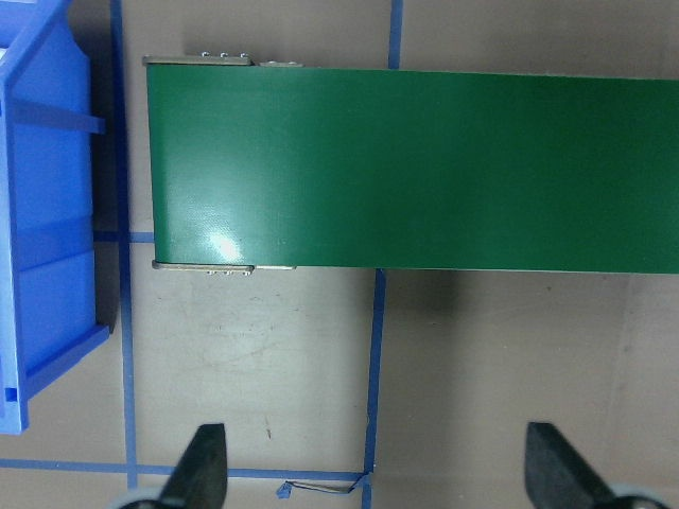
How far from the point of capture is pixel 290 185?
381 mm

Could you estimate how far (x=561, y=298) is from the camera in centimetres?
46.9

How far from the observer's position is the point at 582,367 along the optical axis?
1.583 feet

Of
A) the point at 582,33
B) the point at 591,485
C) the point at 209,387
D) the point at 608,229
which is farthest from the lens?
the point at 209,387

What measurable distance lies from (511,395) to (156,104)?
41.4 centimetres

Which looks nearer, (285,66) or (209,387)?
(285,66)

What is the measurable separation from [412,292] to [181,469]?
1.198ft

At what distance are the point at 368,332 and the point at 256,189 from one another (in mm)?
181

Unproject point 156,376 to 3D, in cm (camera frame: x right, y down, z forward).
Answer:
(-18.2, 11.8, 48.1)

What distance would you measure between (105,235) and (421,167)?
295mm

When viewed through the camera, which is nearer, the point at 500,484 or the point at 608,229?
the point at 608,229

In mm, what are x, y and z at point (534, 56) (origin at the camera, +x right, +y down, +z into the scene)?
(168, -175, 430)

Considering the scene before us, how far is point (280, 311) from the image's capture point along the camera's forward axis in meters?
0.47

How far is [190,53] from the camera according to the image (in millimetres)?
427

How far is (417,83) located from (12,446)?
0.52 meters

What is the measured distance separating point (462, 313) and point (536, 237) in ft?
0.38

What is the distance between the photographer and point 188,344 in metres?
0.47

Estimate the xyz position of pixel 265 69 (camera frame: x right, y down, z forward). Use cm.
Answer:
(-5.7, -13.9, 36.5)

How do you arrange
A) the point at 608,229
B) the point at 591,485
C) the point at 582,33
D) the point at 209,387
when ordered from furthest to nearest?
the point at 209,387, the point at 582,33, the point at 608,229, the point at 591,485

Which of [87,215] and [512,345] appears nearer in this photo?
[87,215]

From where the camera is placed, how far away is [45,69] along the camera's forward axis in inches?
13.82

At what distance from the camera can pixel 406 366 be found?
481mm

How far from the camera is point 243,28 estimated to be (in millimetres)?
424
